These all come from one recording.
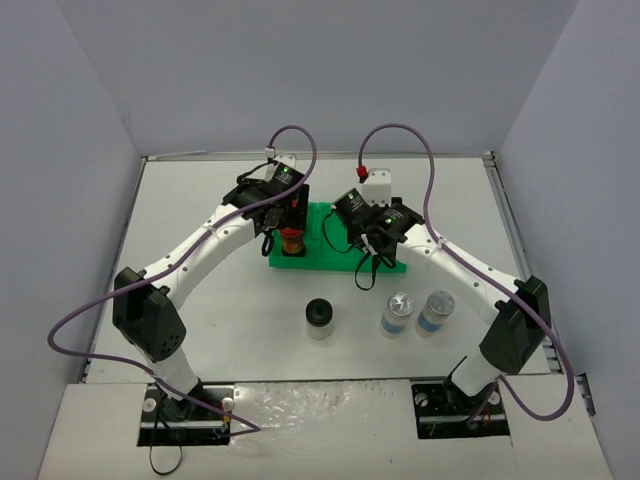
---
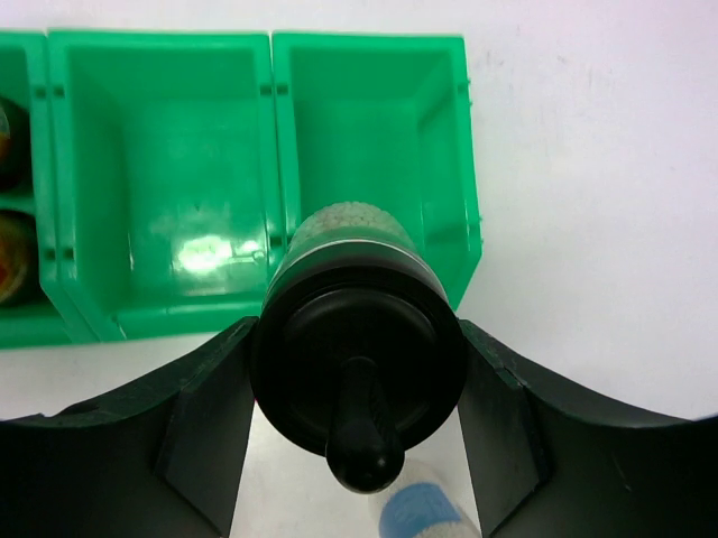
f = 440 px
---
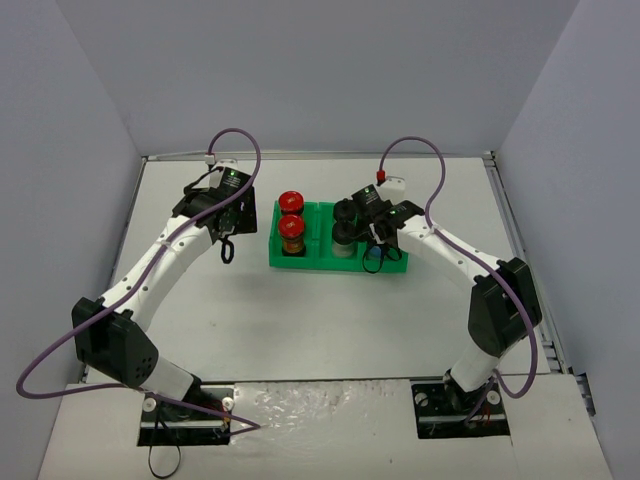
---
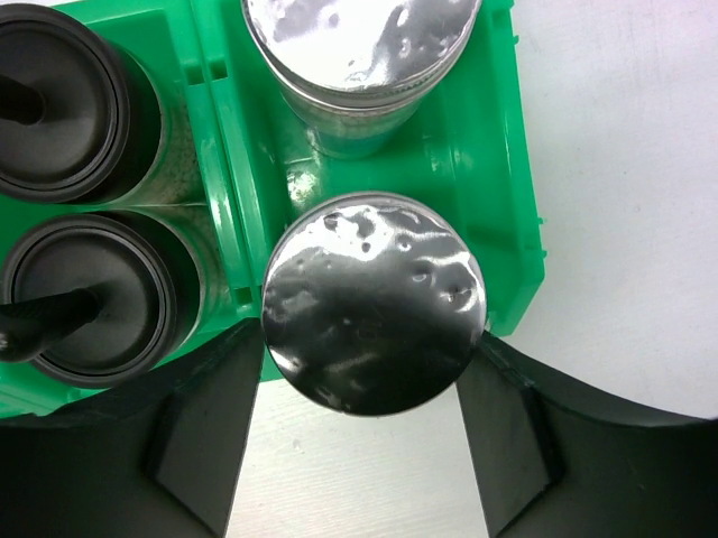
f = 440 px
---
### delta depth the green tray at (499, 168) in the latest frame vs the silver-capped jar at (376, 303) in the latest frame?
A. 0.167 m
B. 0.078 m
B

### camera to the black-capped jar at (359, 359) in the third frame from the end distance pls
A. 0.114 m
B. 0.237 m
A

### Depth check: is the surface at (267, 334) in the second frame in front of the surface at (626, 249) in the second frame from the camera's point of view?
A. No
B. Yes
B

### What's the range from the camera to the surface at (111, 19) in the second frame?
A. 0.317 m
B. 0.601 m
A

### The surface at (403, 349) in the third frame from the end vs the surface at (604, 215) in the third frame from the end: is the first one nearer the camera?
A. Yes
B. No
A

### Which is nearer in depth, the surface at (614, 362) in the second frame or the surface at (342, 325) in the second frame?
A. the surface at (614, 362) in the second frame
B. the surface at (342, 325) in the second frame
B

